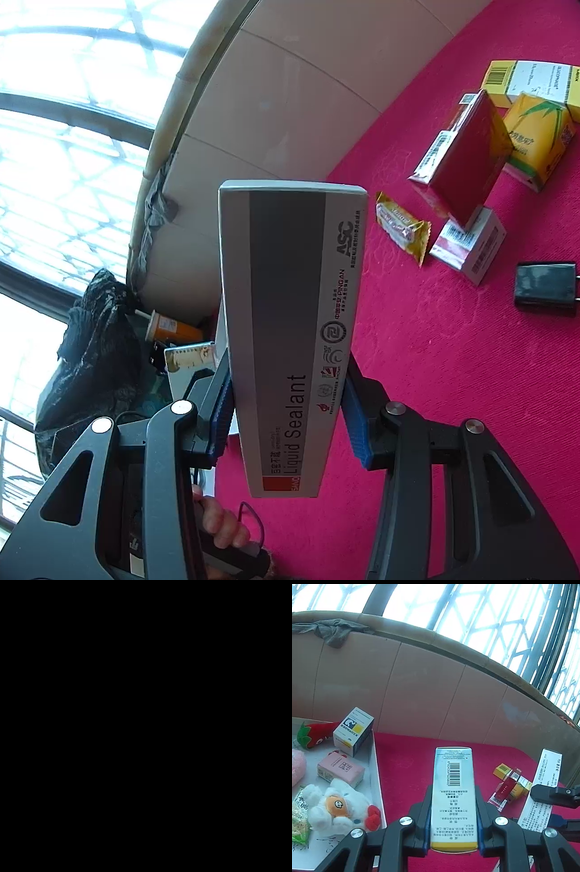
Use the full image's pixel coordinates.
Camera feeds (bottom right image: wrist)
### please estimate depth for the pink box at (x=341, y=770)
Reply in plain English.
It's 22.5 cm away.

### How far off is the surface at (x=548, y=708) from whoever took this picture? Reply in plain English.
78.2 cm.

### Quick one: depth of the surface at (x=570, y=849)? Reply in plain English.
The surface at (x=570, y=849) sits about 3.7 cm away.

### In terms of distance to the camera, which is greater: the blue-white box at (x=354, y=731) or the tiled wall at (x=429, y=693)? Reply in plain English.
It's the tiled wall.

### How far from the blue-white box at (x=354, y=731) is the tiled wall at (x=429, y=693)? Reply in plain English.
Best guess: 23.9 cm.

